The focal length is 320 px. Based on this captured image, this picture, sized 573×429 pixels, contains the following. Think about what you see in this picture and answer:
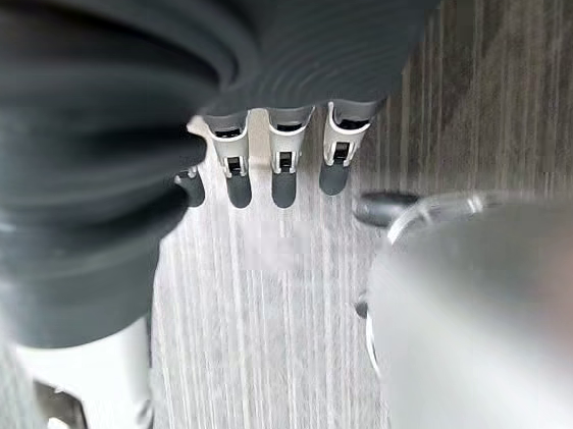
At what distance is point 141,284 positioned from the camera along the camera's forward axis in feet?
0.21

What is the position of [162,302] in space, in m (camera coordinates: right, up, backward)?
(-0.248, -0.176, -0.617)

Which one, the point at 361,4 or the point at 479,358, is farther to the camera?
the point at 479,358

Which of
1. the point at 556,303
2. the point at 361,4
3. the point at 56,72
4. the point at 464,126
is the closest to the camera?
the point at 56,72

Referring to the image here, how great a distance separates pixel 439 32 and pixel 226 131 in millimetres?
531

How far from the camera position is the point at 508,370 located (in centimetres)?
12.4

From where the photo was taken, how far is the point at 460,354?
141 millimetres

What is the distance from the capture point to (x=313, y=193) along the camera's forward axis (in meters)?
0.58

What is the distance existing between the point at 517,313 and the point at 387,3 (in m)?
0.13

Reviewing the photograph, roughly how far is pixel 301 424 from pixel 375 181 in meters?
0.50

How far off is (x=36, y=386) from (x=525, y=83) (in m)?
0.69

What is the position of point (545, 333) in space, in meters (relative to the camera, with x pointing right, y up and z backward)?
(0.096, -0.045, -0.124)

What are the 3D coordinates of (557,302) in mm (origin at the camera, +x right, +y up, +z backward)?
(106, -35, -132)

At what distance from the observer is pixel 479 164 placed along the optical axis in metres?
0.56

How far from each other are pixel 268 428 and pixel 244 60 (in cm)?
73.3

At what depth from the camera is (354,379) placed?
24.17 inches

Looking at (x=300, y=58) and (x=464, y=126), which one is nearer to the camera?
(x=300, y=58)

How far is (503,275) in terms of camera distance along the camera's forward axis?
15.3 centimetres

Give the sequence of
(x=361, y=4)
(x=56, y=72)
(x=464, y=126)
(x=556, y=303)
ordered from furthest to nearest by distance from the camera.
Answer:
(x=464, y=126), (x=556, y=303), (x=361, y=4), (x=56, y=72)

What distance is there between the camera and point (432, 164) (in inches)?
22.19

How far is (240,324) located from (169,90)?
0.61 metres

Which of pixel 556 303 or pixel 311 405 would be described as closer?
pixel 556 303

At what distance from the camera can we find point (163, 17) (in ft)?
0.17
